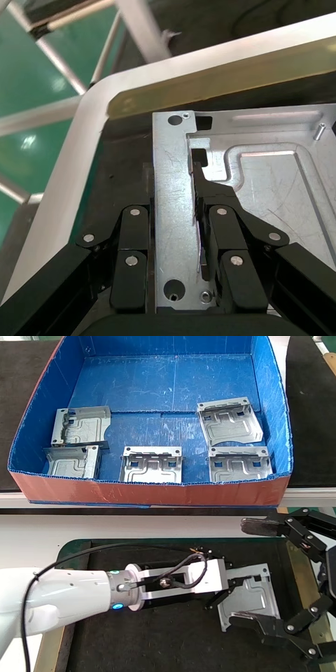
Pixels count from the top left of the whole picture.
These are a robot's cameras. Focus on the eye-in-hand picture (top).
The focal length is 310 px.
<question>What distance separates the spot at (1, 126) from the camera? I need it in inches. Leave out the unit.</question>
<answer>25.6</answer>
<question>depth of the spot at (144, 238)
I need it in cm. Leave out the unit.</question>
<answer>10.4</answer>
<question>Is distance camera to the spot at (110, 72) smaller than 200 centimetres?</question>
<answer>Yes.</answer>
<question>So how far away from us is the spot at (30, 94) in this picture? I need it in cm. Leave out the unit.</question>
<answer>108.7</answer>
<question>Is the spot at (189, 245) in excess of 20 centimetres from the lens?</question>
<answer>No.</answer>
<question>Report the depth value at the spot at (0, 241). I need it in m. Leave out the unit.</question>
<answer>0.945</answer>
